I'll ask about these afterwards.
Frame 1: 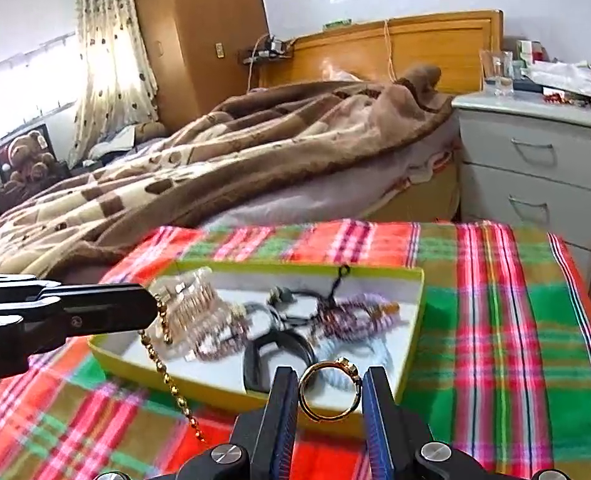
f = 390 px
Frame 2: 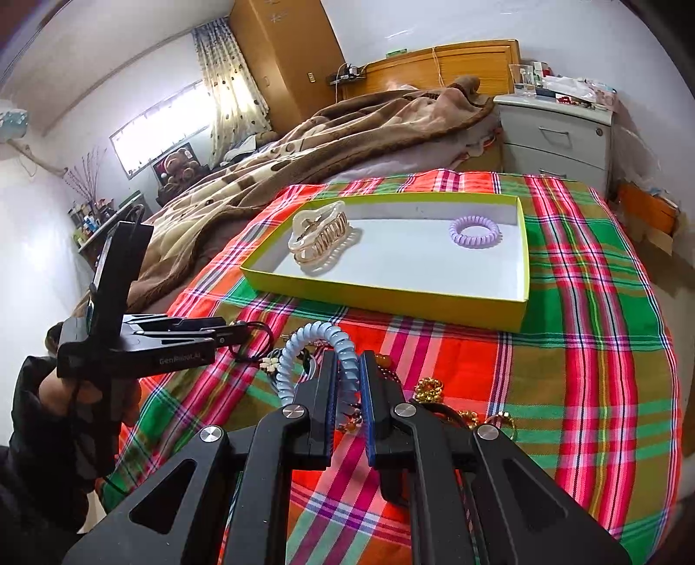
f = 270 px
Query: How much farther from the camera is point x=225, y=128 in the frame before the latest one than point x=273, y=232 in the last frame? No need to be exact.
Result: 1.08 m
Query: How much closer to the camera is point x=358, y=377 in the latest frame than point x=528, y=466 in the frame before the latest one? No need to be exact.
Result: 0.05 m
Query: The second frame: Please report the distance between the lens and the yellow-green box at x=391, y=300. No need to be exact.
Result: 0.20 m
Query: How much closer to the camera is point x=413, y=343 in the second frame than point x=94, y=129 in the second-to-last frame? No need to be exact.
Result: 2.14 m
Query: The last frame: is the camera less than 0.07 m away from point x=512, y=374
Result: no
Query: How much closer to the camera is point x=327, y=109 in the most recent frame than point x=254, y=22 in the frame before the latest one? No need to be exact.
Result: 0.81 m
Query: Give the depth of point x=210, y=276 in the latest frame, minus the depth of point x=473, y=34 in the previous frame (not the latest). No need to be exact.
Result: -0.69 m
